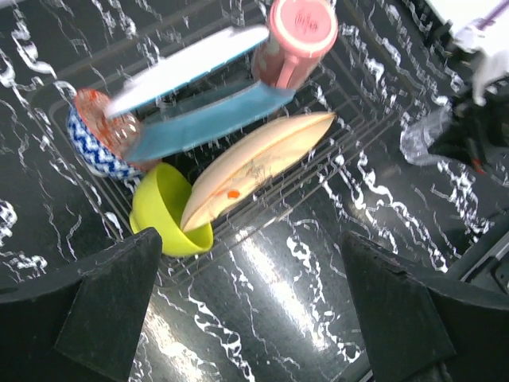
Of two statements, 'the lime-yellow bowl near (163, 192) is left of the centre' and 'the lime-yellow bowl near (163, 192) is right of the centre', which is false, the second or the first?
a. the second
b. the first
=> a
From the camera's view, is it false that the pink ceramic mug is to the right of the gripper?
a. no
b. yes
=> a
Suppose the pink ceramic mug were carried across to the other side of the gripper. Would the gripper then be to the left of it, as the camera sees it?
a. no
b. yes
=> a
